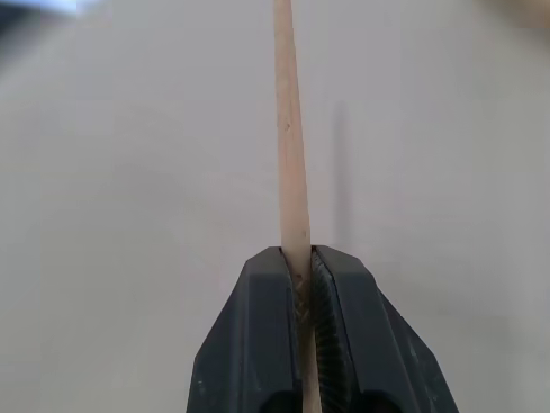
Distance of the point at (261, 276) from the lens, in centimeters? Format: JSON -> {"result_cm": 7.5}
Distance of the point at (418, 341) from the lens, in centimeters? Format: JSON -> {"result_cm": 6.7}
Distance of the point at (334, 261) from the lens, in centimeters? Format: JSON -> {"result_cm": 8.2}
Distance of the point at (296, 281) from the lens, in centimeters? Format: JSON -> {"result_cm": 9.0}
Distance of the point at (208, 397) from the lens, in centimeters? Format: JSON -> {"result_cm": 5.9}
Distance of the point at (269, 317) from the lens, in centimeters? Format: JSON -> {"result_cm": 6.7}
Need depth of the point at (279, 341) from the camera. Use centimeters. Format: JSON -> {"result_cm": 6.4}
